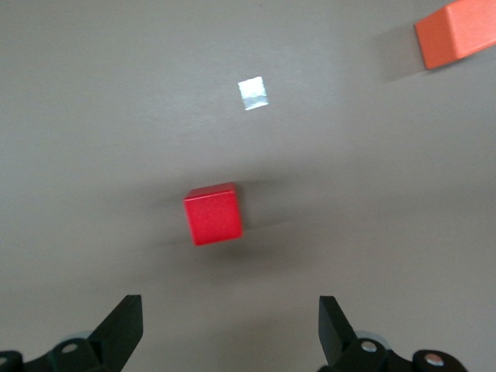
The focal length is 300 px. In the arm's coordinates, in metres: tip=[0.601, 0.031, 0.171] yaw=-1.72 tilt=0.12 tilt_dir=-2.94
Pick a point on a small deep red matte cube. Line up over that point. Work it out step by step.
Small deep red matte cube: at (212, 208)
Spot straight below the gripper: (233, 226)
Error right in the image ≈ -0.020 m
Error up in the image ≈ 0.018 m
Image right, in the arm's axes = (cos(yaw), sin(yaw)) = (cos(-1.72), sin(-1.72)) = (-0.149, -0.989)
Image up, in the arm's axes = (-sin(yaw), cos(yaw)) = (0.989, -0.149)
Move = error right · image right + error up · image up = -0.020 · (-0.149, -0.989) + 0.018 · (0.989, -0.149) = (0.021, 0.017) m
Goal = tip + move = (0.601, 0.031) + (0.021, 0.017) = (0.622, 0.048) m
Distance to move = √(0.021² + 0.017²) = 0.027 m
Lined up already (within 0.02 m)? 0.027 ≥ 0.02, so no
